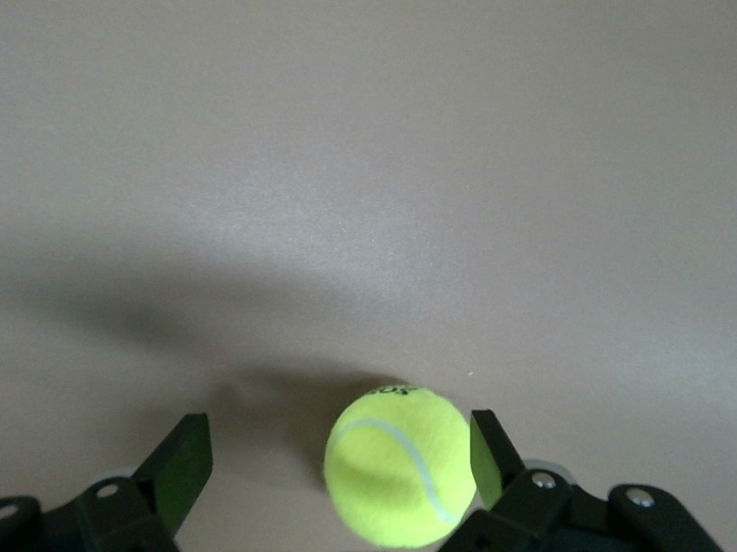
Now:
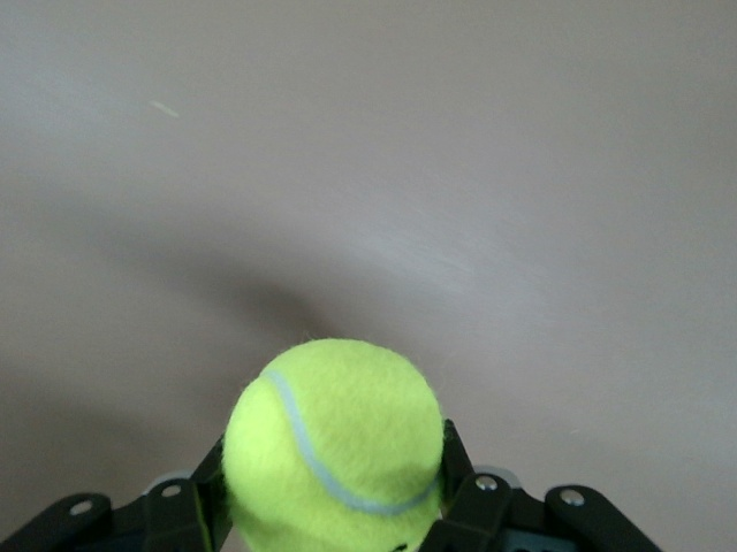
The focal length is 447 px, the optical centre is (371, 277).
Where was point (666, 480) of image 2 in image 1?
[577, 427]
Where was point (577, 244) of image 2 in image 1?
[443, 156]
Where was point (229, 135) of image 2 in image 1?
out of view
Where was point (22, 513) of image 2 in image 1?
out of view
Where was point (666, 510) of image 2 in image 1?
[581, 462]
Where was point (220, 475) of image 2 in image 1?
on the gripper
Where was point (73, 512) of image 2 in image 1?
on the gripper
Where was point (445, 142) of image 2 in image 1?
[260, 33]
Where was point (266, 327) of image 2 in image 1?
[23, 309]
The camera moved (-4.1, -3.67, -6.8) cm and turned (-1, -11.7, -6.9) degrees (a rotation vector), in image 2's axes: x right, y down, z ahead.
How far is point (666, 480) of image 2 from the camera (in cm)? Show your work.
In image 1: (577, 427)
Lens distortion: small
With the camera's turn undone = (577, 427) rotated by (1, 11.7, 6.9) degrees = (676, 468)
Parallax in y = 468 - 480 = -12 px
Pixels from centre = 468 - 277 = 191 px
Depth = (focal length * move down - pixels from centre * move ahead) / parallax = (447 * (-3.67) - 191 * (-6.8)) / (-12) = (-1640.49 - (-1298.8)) / (-12) = -341.69 / (-12) = 28.5 cm
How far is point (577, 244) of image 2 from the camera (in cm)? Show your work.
In image 1: (443, 156)
Lens distortion: small
With the camera's turn undone = (443, 156) rotated by (1, 11.7, 6.9) degrees = (558, 156)
Parallax in y = 156 - 244 = -88 px
Pixels from centre = 156 - 277 = -121 px
Depth = (focal length * move down - pixels from centre * move ahead) / parallax = (447 * (-3.67) - (-121) * (-6.8)) / (-88) = (-1640.49 - 822.8) / (-88) = -2463.29 / (-88) = 28.0 cm
